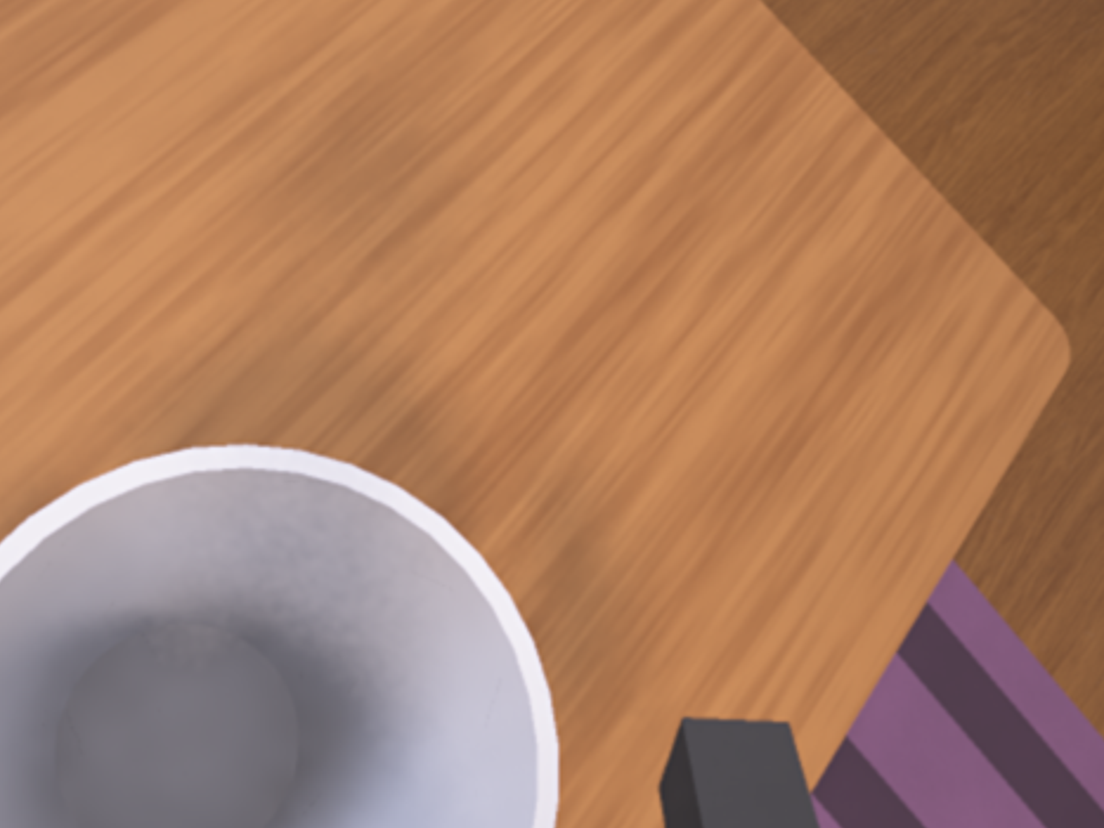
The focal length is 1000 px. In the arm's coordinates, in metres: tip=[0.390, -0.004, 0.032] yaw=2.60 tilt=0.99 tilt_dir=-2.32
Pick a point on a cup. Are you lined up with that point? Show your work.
Cup: pixel (221, 774)
Going straight down, the gripper lands at: (203, 723)
Error right in the picture ≈ 0.005 m
Error up in the picture ≈ -0.011 m
Picture right, in the arm's axes = (cos(yaw), sin(yaw)) = (cos(2.60), sin(2.60)) = (-0.857, 0.516)
Picture up, in the arm's axes = (-sin(yaw), cos(yaw)) = (-0.516, -0.857)
Move = error right × picture right + error up × picture up = 0.005 × (-0.857, 0.516) + (-0.011) × (-0.516, -0.857) = (0.001, 0.012) m
New position = tip + move = (0.390, -0.004) + (0.001, 0.012) = (0.391, 0.008) m
Length of the move = √(0.001² + 0.012²) = 0.012 m
Lined up (within 0.02 m)? 0.012 < 0.02, so yes
